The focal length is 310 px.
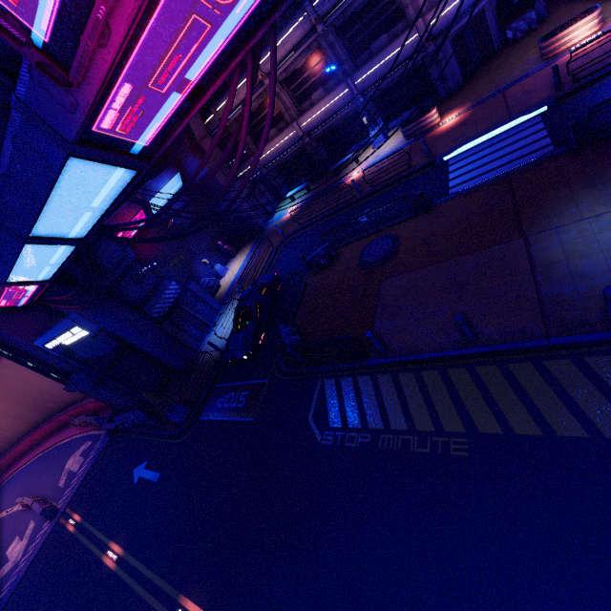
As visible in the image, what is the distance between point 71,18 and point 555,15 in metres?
26.0

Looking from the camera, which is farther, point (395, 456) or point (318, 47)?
point (318, 47)

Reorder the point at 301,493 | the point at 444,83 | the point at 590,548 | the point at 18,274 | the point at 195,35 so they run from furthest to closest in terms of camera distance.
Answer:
the point at 444,83
the point at 18,274
the point at 301,493
the point at 590,548
the point at 195,35

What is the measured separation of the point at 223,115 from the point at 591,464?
9584 millimetres

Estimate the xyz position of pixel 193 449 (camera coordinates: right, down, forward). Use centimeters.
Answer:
(-512, 656, 1395)

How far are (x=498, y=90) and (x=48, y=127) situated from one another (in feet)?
66.9

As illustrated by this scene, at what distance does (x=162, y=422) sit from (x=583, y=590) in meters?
17.4

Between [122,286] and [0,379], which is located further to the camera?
[0,379]

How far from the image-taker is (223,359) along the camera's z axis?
56.6 feet

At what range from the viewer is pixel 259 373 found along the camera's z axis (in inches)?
567

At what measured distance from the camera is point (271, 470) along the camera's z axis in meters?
10.4

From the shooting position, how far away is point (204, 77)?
508 cm

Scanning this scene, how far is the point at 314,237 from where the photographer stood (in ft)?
66.0

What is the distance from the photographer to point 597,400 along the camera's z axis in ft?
20.6

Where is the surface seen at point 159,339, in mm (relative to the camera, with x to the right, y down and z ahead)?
(-8720, 2030, 18297)

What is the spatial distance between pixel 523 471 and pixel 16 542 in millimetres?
29132

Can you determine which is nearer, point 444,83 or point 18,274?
point 18,274

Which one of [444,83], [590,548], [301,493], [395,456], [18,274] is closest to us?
[590,548]

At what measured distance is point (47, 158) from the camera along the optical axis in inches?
242

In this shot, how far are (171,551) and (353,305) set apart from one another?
1128 centimetres

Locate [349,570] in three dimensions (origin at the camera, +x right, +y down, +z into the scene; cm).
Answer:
(104, 619, 714)

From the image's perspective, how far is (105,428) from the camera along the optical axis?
830 inches

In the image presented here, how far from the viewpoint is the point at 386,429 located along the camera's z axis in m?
8.73
